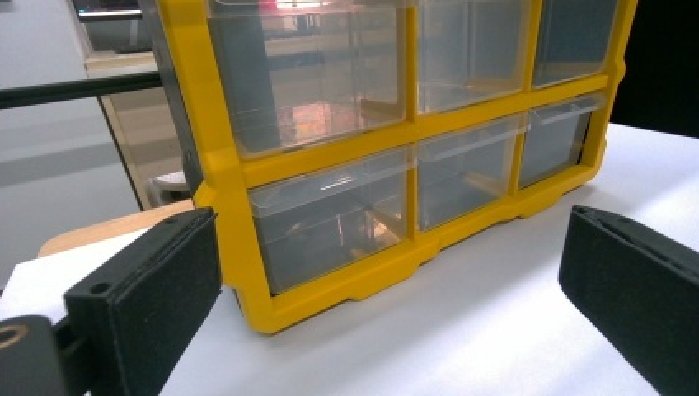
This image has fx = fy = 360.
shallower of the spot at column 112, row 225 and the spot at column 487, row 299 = the spot at column 487, row 299
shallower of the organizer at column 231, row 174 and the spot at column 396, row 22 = the organizer at column 231, row 174
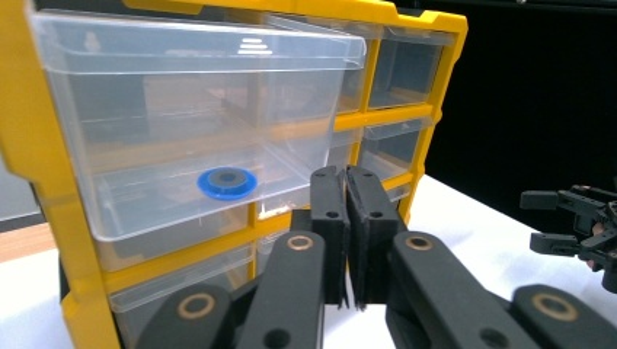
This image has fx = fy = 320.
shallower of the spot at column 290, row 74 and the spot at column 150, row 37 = the spot at column 150, row 37
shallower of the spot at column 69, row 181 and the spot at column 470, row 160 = the spot at column 69, row 181
